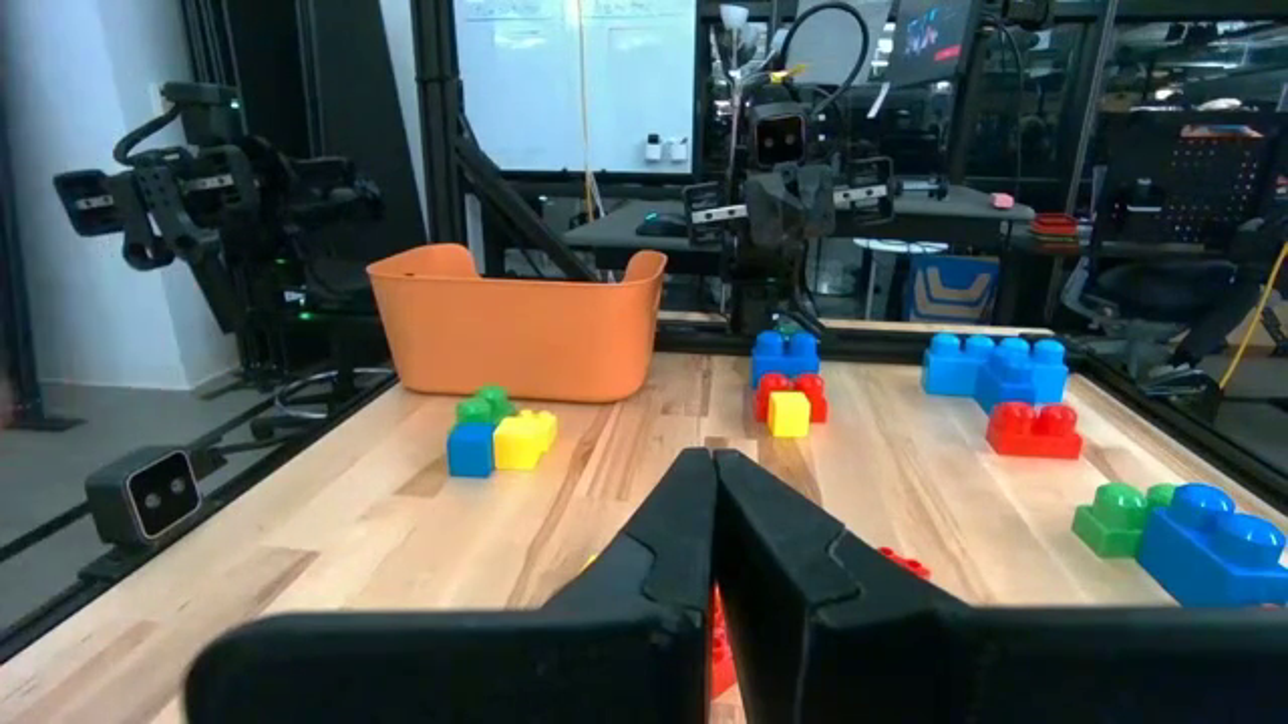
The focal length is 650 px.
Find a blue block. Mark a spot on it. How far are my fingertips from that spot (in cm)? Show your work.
Where the fingertips would meet: at (720, 474), depth ≈ 10.9 cm
Blue block: at (471, 461), depth ≈ 48.0 cm
Forward = object depth - fingertip depth = 48.0 - 10.9 = 37.1 cm
Right of the fingertips ≈ -14.7 cm
Down from the fingertips ≈ 5.4 cm
Distance = √(forward² + right² + down²) = √(37.1² + (-14.7)² + 5.4²) = 40.3 cm
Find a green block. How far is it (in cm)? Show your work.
Location: (1111, 519)
Edges: (1099, 556), (1119, 484)
Apparent size = √((1119 - 1099)² + (556 - 484)²) = 75 px
Real size ≈ 4.7 cm
Depth = focal length · real size / apparent size = 650 · 4.7 / 75 = 40.7 cm
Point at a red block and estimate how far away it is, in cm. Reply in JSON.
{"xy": [1027, 433], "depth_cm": 52.7}
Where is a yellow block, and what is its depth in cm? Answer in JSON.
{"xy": [789, 403], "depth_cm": 55.9}
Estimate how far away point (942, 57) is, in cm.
105.5
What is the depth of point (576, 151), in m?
3.22
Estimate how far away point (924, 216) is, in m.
1.03
